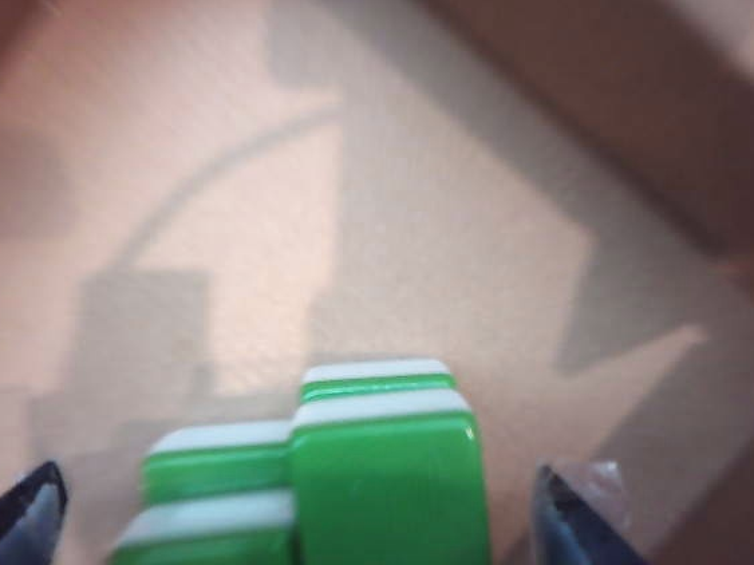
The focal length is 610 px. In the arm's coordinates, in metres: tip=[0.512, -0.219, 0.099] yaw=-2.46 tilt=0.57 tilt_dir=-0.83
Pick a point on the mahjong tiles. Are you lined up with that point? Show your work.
Mahjong tiles: at (358, 471)
Going straight down, the gripper lands at: (295, 486)
Gap right in the picture: about 0.010 m
Gap up in the picture: about 0.002 m
Picture right, in the arm's axes = (cos(yaw), sin(yaw)) = (cos(-2.46), sin(-2.46)) = (-0.777, -0.630)
Picture up, in the arm's axes = (-sin(yaw), cos(yaw)) = (0.630, -0.777)
Move = gap right * picture right + gap up * picture up = 0.010 * (-0.777, -0.630) + 0.002 * (0.630, -0.777) = (-0.007, -0.008) m
Target = tip + move = (0.512, -0.219) + (-0.007, -0.008) = (0.505, -0.227) m
Length of the move = sqrt((-0.007)^2 + (-0.008)^2) = 0.011 m
Lined up (within 0.02 m)? 0.011 < 0.02, so yes
